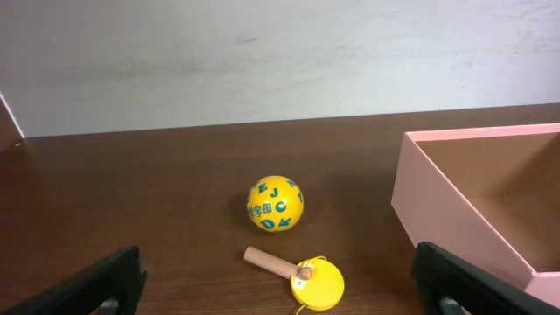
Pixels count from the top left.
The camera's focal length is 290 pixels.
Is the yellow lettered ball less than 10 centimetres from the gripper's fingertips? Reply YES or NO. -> NO
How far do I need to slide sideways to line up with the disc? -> Right 3.4 centimetres
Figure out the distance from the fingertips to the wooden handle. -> 20.4 centimetres
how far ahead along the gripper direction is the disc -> 10.5 centimetres
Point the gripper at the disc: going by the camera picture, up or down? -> Down
